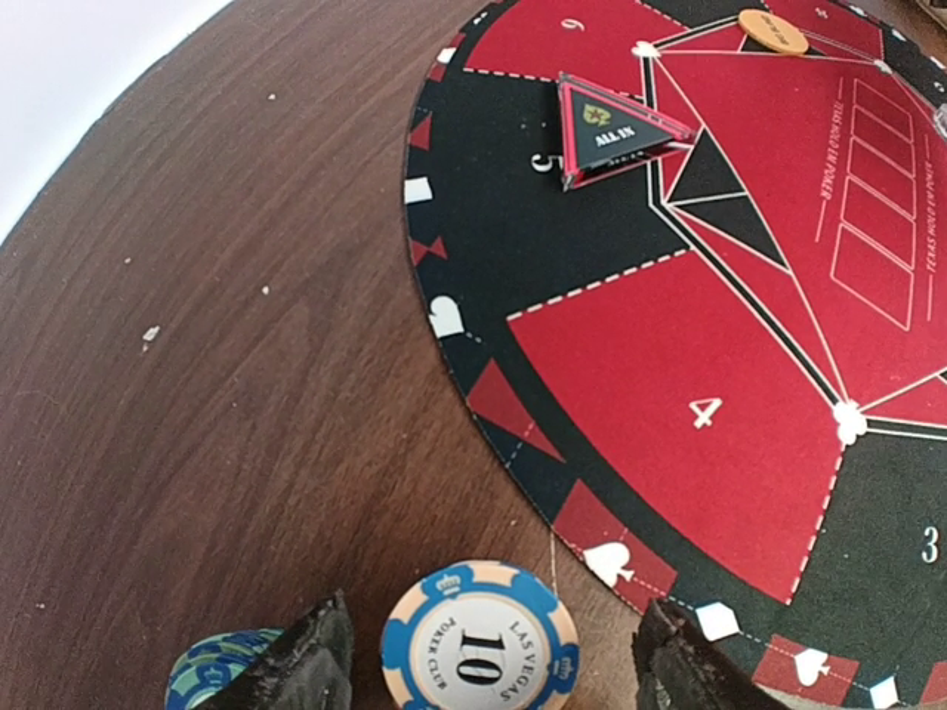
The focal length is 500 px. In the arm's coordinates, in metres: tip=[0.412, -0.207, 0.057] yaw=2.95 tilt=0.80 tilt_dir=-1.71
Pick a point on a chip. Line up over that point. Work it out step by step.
Chip: at (478, 636)
Spot straight below the gripper: (493, 628)
Offset right in the image: about -0.003 m
Offset up in the image: about -0.001 m
Image right, in the arm's axes = (cos(yaw), sin(yaw)) = (cos(2.95), sin(2.95)) = (-0.982, 0.190)
Image up, in the arm's axes = (-sin(yaw), cos(yaw)) = (-0.190, -0.982)
Move = offset right * image right + offset up * image up = -0.003 * (-0.982, 0.190) + (-0.001) * (-0.190, -0.982) = (0.003, 0.000) m
Target = tip + move = (0.412, -0.207) + (0.003, 0.000) = (0.415, -0.207) m
Distance to move = sqrt(0.003^2 + 0.000^2) = 0.003 m
Lined up before moving (within 0.02 m)? 0.003 < 0.02, so yes
